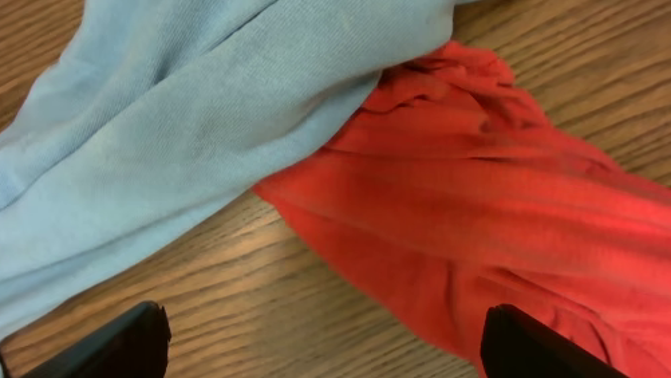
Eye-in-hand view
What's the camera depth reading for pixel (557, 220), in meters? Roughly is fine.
About 0.20 m
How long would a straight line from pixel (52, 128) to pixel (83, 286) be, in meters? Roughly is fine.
About 0.08 m
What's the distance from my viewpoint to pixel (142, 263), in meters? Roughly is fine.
About 0.23 m
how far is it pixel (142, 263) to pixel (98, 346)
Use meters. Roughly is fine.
About 0.17 m
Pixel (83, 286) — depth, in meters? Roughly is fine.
About 0.22 m
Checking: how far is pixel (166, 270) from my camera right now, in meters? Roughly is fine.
About 0.23 m
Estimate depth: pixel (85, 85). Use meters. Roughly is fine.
About 0.20 m
